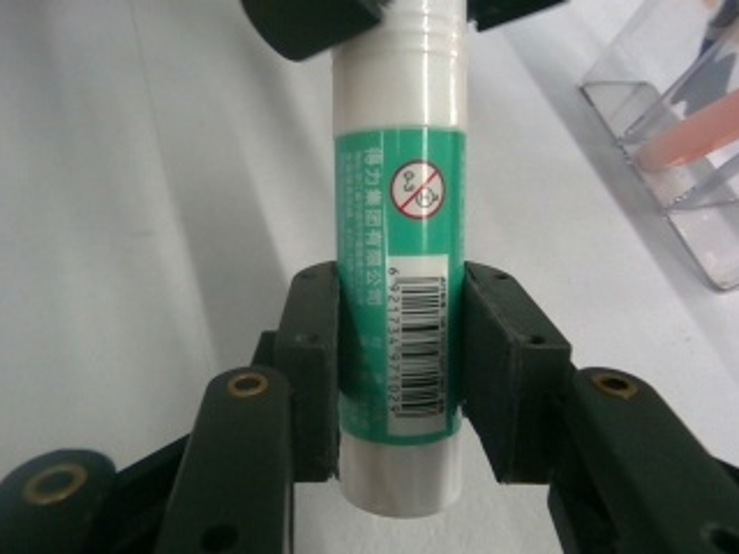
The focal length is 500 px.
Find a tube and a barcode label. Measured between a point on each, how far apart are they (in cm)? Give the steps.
Tube: pixel (400, 63), depth ≈ 7.9 cm
Barcode label: pixel (419, 271), depth ≈ 8.3 cm
Difference in the image plane ≈ 3.3 cm
Depth difference = 8.3 - 7.9 = 0.4 cm
Total distance = √(difference in the image plane² + depth difference²) = √(3.3² + 0.4²) = 3.3 cm
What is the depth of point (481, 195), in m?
0.20
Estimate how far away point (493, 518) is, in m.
0.14
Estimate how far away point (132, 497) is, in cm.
6.3
